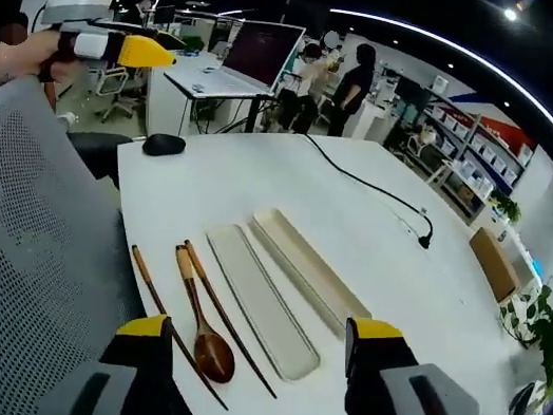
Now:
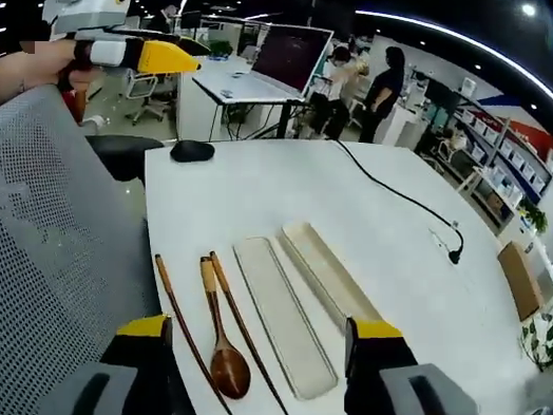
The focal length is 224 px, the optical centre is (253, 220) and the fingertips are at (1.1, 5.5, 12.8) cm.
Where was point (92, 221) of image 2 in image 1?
[69, 215]
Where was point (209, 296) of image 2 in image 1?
[186, 283]
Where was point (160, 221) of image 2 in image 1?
[136, 212]
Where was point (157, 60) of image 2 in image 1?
[136, 54]
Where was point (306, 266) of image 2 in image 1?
[279, 252]
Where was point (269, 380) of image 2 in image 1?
[253, 363]
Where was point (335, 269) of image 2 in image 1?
[307, 254]
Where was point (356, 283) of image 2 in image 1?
[328, 266]
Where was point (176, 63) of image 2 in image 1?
[154, 58]
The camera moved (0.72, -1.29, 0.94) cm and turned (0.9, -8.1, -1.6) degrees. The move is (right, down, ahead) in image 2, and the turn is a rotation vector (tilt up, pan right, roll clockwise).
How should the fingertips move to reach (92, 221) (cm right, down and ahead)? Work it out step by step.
Same point in image 1: (69, 215)
Lens distortion: too large to triangulate
Depth: about 19.2 cm
Right of the camera: about -17.1 cm
Down from the camera: about 0.0 cm
From the fingertips = (right, down, depth) - fingertips = (-17.1, 0.0, 19.2) - (1.1, 5.5, 12.8) = (-18.2, -5.5, 6.4) cm
Is that point where the fingertips would close? no
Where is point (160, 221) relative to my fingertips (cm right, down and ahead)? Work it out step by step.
Same point in image 1: (136, 212)
Lens distortion: too large to triangulate
Depth: about 33.8 cm
Right of the camera: about -14.9 cm
Down from the camera: about 0.0 cm
From the fingertips = (right, down, depth) - fingertips = (-14.9, 0.0, 33.8) - (1.1, 5.5, 12.8) = (-16.0, -5.5, 21.0) cm
Is that point where the fingertips would close? no
